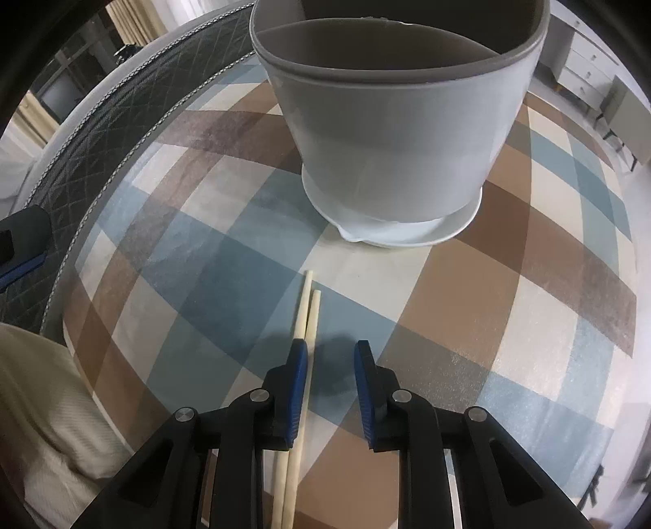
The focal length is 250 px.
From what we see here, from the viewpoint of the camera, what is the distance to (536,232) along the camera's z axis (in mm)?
136

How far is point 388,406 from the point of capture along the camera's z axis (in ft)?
0.25

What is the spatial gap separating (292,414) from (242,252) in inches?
4.48

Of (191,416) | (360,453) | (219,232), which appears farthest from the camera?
(219,232)

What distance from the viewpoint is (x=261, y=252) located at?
155mm

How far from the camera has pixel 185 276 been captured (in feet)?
0.52

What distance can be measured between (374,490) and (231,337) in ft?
0.41

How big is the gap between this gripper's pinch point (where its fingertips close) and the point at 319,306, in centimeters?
2.7

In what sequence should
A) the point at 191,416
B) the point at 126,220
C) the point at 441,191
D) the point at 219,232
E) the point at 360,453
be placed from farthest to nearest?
the point at 126,220 > the point at 219,232 > the point at 360,453 > the point at 441,191 > the point at 191,416

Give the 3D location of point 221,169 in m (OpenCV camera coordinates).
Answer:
(-0.095, -0.099, 0.187)

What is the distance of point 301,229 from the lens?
15.7 cm

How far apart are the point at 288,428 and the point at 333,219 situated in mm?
106

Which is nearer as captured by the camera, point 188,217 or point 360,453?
point 360,453

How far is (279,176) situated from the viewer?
0.571 feet

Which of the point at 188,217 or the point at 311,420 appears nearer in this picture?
the point at 311,420

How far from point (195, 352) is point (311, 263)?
0.10 metres

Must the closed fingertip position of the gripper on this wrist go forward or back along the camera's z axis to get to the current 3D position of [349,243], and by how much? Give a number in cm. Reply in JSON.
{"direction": "forward", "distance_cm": 2.1}

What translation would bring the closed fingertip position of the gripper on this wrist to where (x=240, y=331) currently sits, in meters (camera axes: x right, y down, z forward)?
(-0.056, -0.007, 0.012)

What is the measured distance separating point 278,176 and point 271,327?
111 mm

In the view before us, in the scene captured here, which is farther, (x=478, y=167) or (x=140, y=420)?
(x=140, y=420)

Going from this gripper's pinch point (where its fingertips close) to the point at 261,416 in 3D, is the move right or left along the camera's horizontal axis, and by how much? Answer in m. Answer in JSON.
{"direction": "left", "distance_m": 0.024}

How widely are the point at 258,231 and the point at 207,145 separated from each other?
137mm

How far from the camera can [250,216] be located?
0.17m

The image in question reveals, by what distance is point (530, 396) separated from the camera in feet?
0.35

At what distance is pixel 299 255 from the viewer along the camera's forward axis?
151 mm

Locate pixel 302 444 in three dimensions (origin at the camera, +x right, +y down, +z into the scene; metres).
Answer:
(-0.016, 0.089, 0.117)

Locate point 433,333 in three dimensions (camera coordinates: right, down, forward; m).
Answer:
(0.056, 0.028, 0.128)
